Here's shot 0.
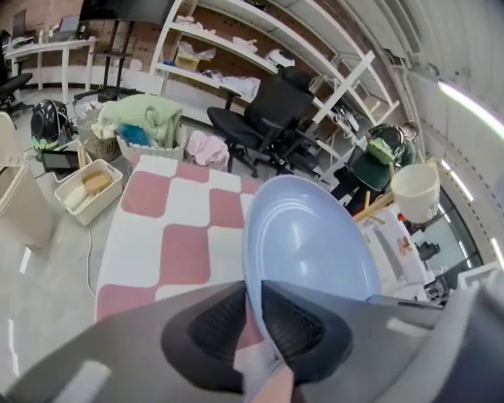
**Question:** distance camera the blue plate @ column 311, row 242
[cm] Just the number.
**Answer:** 17.4

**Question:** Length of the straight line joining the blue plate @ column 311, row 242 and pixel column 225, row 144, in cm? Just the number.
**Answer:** 104.6

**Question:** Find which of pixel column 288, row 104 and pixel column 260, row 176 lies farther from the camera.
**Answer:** pixel column 260, row 176

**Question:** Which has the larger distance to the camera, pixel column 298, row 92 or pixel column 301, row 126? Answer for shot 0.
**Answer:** pixel column 301, row 126

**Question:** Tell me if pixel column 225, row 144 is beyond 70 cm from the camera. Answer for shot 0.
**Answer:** yes

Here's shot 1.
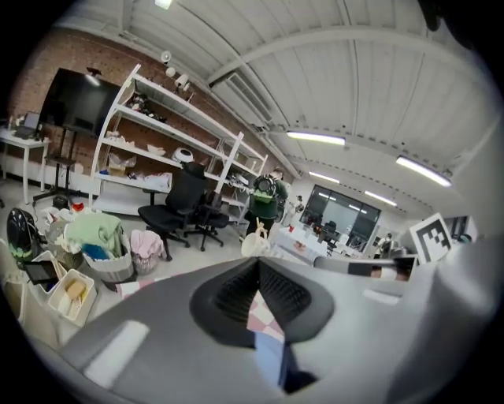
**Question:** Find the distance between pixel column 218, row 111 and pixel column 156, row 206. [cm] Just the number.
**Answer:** 224.5

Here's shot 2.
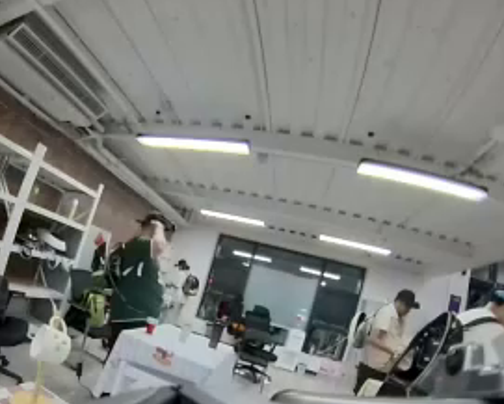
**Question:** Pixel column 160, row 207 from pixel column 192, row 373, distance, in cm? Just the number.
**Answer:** 441.2

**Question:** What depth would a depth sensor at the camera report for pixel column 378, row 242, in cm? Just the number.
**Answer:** 486.6

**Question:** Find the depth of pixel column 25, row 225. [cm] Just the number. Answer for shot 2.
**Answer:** 214.3

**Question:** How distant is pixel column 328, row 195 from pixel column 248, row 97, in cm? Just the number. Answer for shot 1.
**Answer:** 498.0

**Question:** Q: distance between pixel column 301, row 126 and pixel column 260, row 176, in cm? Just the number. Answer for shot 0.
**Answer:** 70.9

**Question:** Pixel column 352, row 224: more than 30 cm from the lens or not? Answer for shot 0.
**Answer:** no

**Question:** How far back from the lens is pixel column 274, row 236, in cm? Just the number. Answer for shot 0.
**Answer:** 15.0

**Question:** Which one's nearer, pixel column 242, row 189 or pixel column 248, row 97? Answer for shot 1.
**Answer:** pixel column 248, row 97

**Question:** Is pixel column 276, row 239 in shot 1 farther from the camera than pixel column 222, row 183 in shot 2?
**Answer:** no

